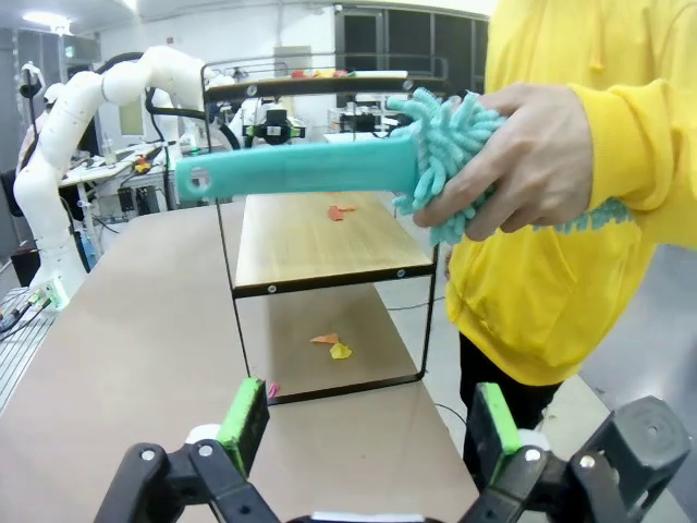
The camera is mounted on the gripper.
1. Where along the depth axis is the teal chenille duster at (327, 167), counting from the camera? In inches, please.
Approximately 9.0 in.
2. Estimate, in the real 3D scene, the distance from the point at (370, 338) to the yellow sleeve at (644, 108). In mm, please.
Around 421 mm, point to point.
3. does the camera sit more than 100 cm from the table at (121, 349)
No
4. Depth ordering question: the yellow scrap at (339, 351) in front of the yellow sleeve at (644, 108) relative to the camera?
No
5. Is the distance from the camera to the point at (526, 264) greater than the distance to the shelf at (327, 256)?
Yes
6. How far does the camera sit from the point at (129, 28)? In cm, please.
Close to 387.2 cm.
